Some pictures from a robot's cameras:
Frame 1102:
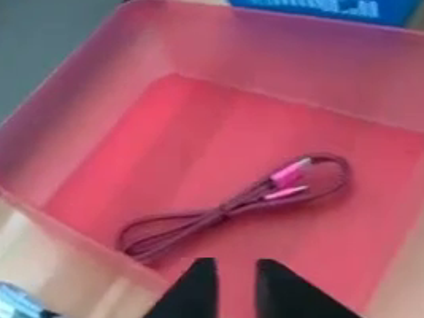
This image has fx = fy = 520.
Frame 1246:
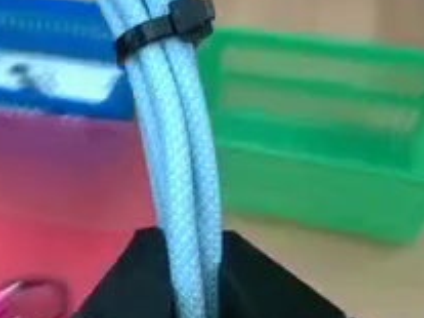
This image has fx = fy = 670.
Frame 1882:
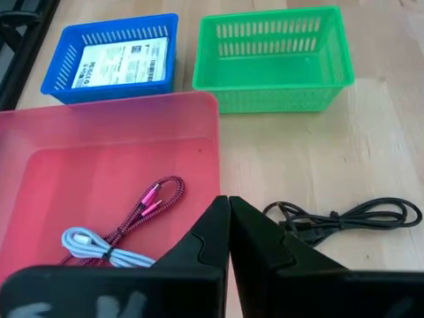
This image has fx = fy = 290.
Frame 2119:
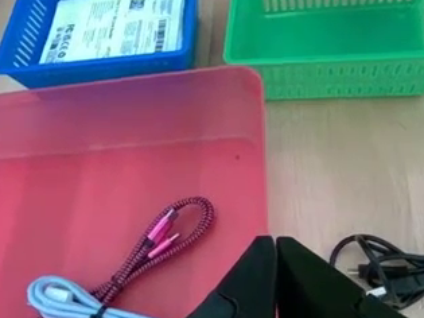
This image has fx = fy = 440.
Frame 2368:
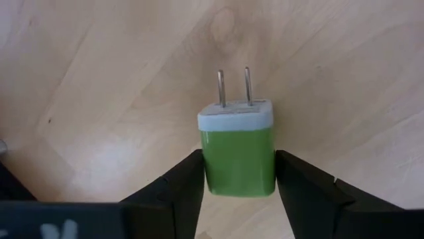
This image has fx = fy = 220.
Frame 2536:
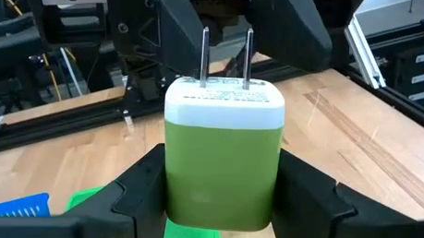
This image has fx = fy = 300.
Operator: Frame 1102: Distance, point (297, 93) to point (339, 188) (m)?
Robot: ~0.087 metres
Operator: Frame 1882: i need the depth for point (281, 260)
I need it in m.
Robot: I'd estimate 0.061 metres.
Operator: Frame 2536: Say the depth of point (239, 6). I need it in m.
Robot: It's 0.166 metres away.
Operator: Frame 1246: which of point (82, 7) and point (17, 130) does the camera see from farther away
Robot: point (82, 7)
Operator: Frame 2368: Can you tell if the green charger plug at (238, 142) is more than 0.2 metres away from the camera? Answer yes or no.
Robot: no
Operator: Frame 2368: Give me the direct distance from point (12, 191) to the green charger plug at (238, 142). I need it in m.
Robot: About 0.199 metres.
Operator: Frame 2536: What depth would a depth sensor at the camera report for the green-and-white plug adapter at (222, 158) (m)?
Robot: Depth: 0.079 metres.
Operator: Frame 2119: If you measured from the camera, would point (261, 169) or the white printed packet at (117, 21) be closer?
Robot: That's point (261, 169).
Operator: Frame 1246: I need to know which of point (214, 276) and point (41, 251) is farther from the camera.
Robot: Point (41, 251), it's more distant.
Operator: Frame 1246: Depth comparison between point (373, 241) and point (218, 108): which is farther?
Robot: Farther: point (218, 108)
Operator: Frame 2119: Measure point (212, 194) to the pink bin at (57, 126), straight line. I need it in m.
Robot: Roughly 0.126 metres in a straight line.
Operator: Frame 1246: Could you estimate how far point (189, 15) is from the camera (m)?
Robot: About 0.097 metres from the camera.
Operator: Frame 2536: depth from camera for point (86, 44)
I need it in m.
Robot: It's 0.165 metres away.
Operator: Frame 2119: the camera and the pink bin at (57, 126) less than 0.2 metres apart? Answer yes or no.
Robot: no
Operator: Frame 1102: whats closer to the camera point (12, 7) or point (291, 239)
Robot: Point (291, 239) is in front.
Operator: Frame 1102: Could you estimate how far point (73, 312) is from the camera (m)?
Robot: Roughly 0.306 metres from the viewpoint.
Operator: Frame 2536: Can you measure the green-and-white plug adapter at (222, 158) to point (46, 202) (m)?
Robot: Estimated: 0.329 metres.
